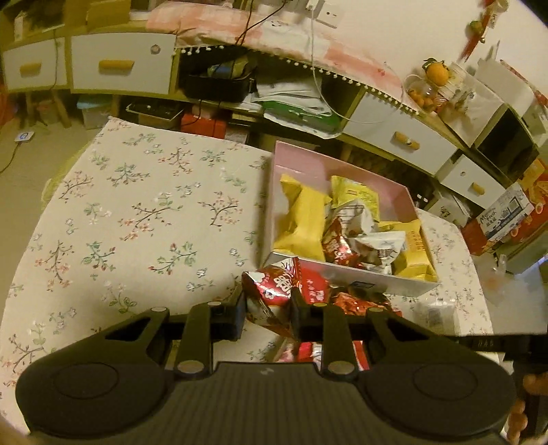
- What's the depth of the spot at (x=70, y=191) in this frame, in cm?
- 25.2cm
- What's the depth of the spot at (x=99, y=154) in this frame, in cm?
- 30.2cm
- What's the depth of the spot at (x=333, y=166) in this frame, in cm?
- 39.5cm
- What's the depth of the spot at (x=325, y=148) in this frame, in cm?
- 96.6cm
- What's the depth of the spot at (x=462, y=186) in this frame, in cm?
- 86.1cm
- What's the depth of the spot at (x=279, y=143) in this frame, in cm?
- 36.5cm
